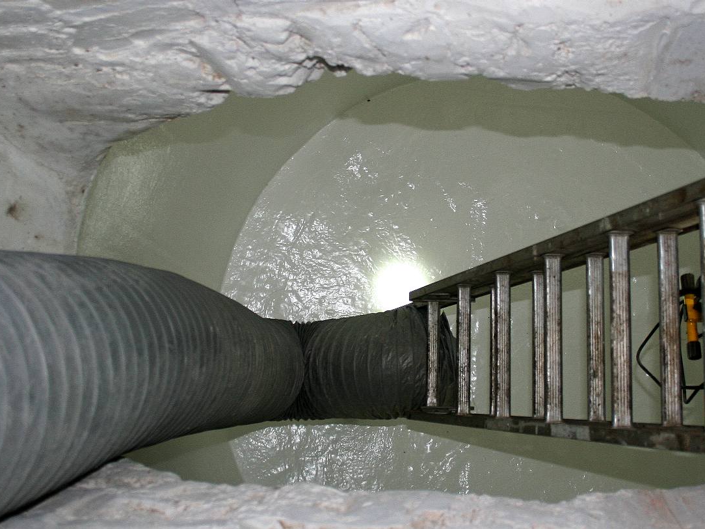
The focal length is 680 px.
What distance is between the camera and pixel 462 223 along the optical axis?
8.16ft

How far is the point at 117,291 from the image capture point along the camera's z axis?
1.07 m

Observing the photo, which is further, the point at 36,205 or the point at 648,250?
the point at 648,250

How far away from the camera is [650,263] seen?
2.37 metres

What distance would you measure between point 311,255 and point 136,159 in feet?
2.68

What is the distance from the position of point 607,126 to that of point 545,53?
1.50 meters

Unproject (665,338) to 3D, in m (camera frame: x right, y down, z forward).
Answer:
(0.49, 0.11, 1.03)

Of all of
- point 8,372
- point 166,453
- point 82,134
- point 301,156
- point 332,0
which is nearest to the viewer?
point 8,372

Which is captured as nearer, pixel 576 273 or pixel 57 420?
pixel 57 420

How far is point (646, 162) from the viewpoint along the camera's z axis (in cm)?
241

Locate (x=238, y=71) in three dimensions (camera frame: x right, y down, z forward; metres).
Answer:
(-0.19, -0.33, 1.18)

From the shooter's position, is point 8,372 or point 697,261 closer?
point 8,372

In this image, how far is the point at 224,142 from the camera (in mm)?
2159

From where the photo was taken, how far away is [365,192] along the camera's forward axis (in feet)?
8.37

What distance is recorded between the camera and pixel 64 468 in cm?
97

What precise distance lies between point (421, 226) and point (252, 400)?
4.03 feet

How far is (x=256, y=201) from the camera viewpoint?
2.56 metres

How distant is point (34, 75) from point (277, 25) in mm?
505

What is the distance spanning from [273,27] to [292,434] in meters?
1.70

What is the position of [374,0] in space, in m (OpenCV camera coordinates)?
(0.03, -0.39, 1.02)

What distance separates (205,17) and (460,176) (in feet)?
5.17

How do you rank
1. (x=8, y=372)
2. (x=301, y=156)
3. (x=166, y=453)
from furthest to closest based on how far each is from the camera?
(x=301, y=156) → (x=166, y=453) → (x=8, y=372)

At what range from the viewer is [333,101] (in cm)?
241
